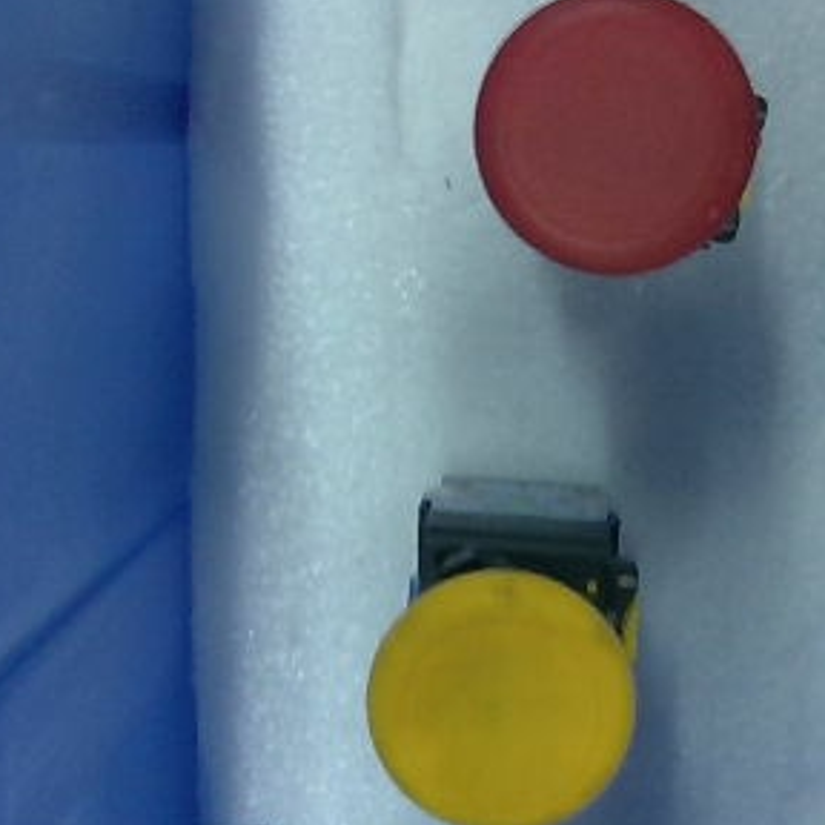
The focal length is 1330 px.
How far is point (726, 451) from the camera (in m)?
0.251
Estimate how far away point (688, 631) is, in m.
0.256
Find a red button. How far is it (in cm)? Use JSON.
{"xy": [614, 127], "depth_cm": 17.5}
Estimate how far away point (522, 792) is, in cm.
19.7
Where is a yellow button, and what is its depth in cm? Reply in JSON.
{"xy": [505, 700], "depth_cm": 19.5}
